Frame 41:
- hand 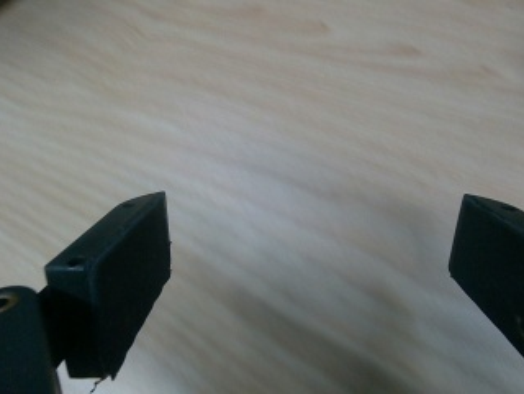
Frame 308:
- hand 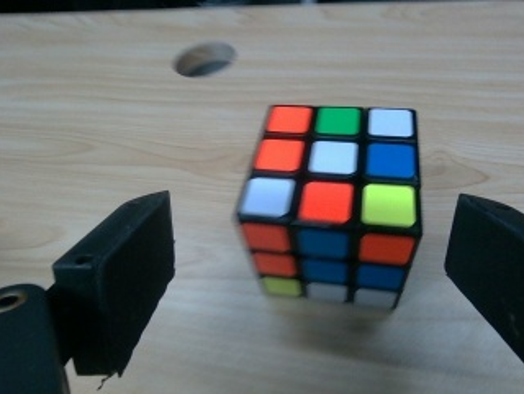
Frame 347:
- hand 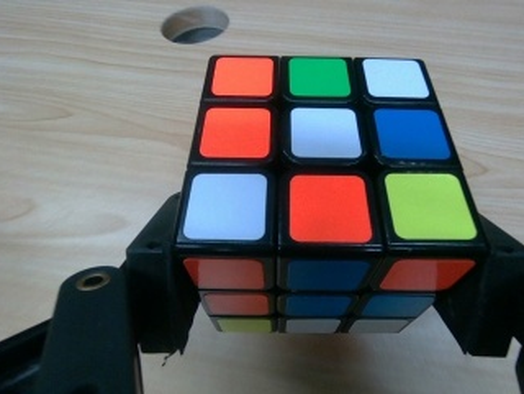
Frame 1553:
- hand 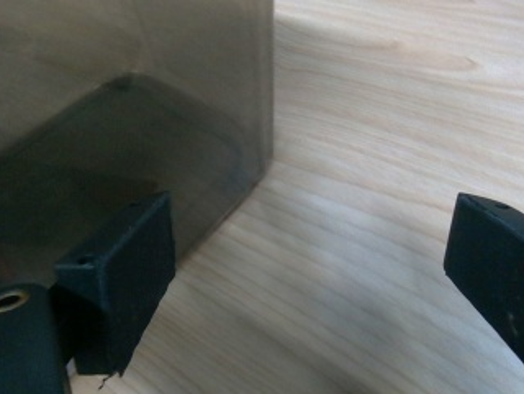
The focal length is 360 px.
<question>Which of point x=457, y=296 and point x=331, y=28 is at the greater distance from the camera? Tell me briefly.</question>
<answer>Point x=331, y=28, I'd say.</answer>
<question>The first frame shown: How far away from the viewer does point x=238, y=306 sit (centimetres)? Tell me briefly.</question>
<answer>The camera is 12.4cm from point x=238, y=306.</answer>
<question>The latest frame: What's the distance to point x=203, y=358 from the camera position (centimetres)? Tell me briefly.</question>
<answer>About 11.9cm from the camera.</answer>
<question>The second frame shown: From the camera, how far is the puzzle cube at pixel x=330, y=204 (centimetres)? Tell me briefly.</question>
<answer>Its depth is about 10.8cm.</answer>
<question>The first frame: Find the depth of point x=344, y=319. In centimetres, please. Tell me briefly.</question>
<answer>About 11.8cm.</answer>
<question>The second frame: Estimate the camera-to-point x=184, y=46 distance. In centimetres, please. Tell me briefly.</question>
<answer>Its depth is about 29.8cm.</answer>
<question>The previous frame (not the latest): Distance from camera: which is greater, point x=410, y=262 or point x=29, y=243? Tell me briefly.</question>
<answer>I think point x=29, y=243.</answer>
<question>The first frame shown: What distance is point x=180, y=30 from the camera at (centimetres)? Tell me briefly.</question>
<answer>Close to 20.3cm.</answer>
